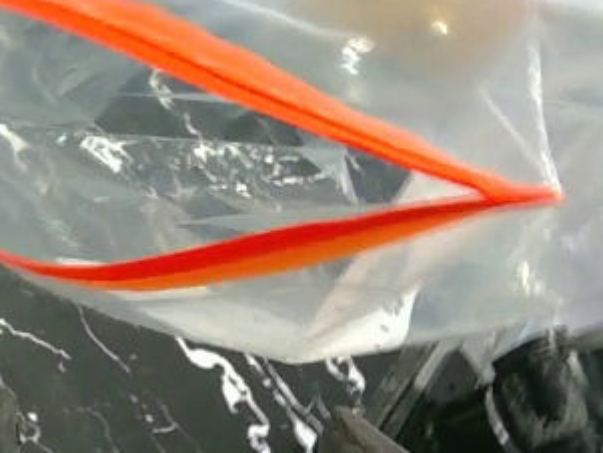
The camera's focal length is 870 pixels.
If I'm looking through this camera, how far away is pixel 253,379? It's about 21.2 inches away.
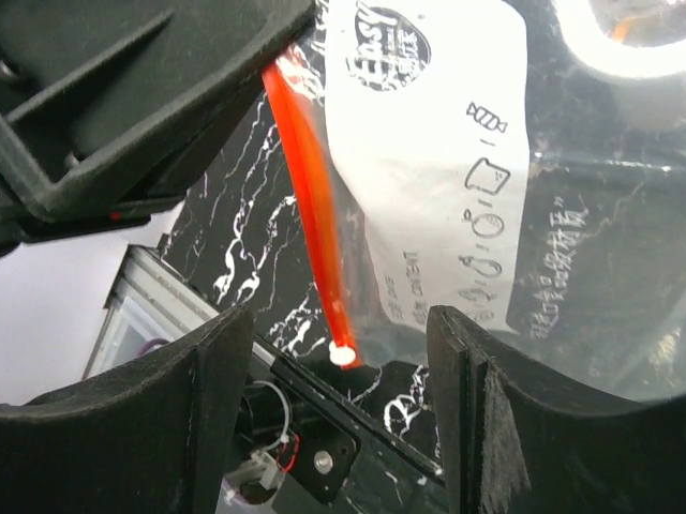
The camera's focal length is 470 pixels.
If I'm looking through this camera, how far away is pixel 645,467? It's about 1.6 inches away.
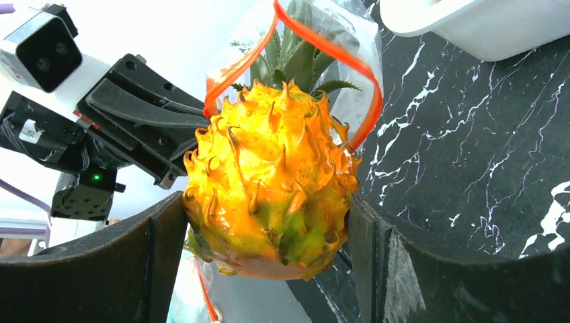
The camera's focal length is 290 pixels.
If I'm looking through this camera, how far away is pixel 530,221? It's about 10.4 inches away.
